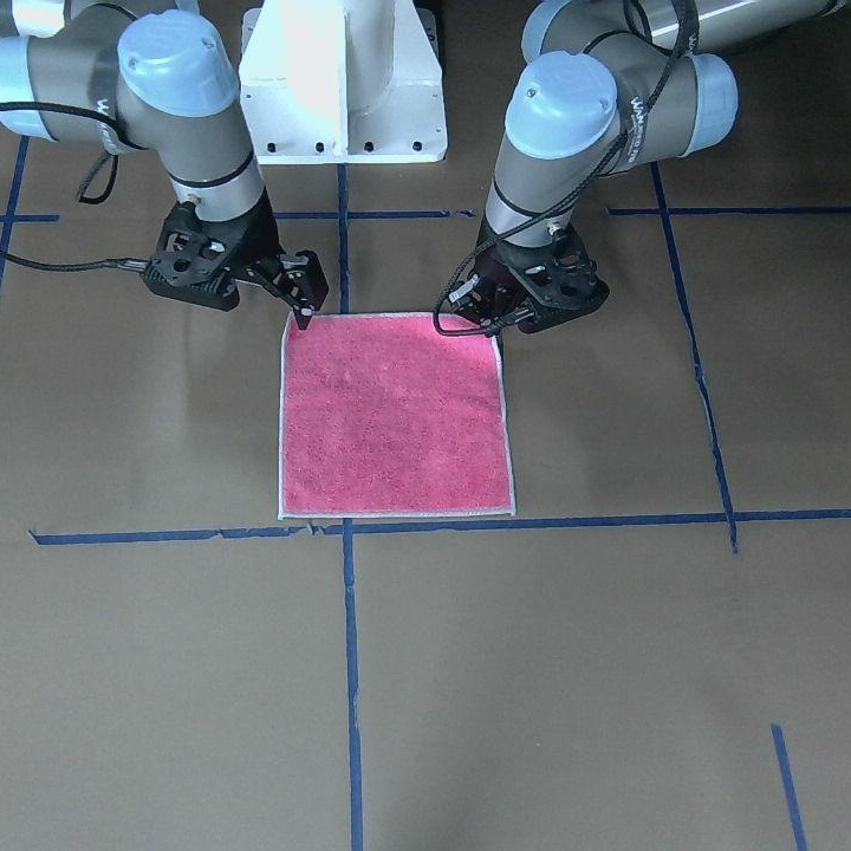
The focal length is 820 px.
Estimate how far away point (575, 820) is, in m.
0.73
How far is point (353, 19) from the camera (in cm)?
91.8
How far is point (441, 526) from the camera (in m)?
0.84
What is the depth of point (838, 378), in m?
0.93
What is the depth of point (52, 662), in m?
0.77
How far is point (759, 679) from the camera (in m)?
0.79
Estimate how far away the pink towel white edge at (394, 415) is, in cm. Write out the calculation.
True size ≈ 24.6 cm
Opposite edges: (281, 415), (507, 415)
Size in pixels = 507 - 281 = 226 px
Distance from the camera = focal length × true size / size in pixels = 820 × 24.6 / 226 = 89.3 cm
